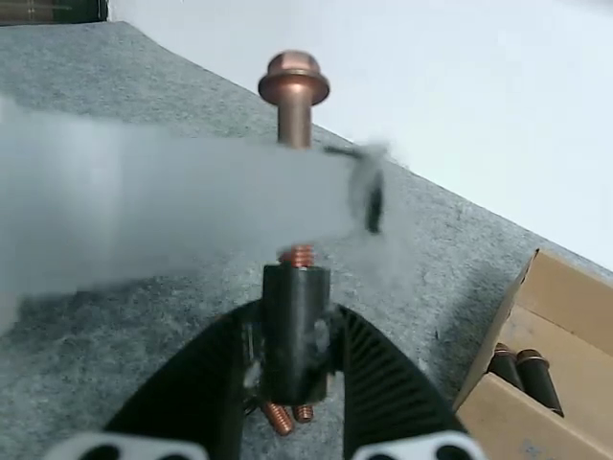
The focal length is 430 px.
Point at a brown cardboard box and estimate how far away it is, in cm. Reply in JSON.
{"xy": [556, 309], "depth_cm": 31.9}
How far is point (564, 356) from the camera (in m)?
0.300
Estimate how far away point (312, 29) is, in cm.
48.8
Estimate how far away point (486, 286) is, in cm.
34.7
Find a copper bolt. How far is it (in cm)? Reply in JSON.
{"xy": [292, 85], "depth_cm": 11.4}
